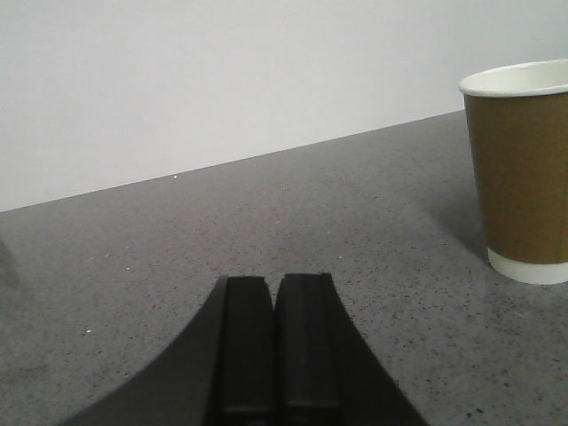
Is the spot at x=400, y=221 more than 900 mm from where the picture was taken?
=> no
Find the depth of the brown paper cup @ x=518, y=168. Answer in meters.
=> approximately 0.262 m
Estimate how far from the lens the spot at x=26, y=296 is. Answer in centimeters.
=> approximately 41.7 cm
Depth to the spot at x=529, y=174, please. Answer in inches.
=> approximately 10.2 in
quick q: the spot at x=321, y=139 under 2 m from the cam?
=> yes
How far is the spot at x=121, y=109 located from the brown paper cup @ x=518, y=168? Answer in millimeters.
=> approximately 573 mm
